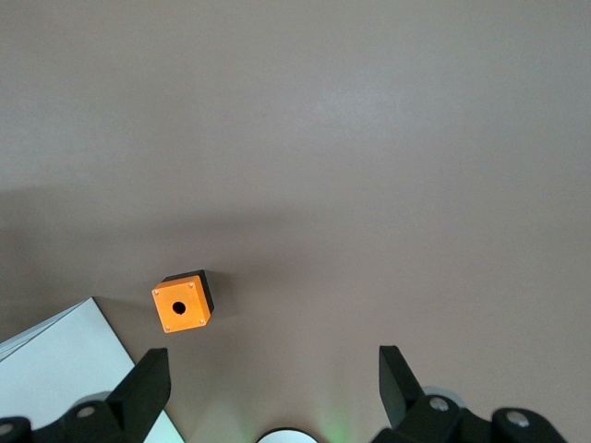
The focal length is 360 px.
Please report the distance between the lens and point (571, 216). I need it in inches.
about 23.9 inches

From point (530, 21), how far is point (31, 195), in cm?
about 85.7 centimeters

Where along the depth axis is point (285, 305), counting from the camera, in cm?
about 64.3 centimeters

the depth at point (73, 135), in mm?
about 586 millimeters

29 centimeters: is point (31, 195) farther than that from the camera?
yep

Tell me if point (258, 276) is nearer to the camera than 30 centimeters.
nope

